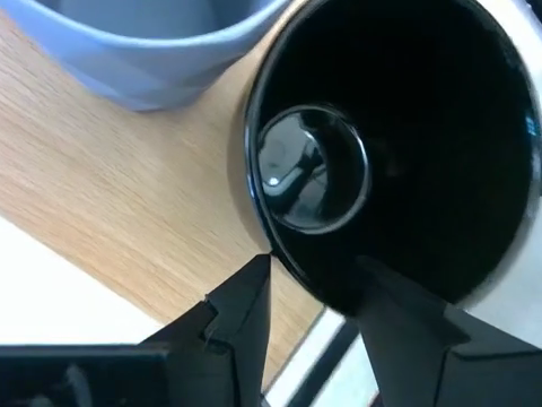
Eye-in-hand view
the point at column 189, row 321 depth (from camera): 0.066 metres.
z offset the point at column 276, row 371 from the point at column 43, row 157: 0.037 metres.
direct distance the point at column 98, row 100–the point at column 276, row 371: 0.164 metres.
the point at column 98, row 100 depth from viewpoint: 0.169 metres.
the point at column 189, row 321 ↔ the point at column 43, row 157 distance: 0.134 metres.
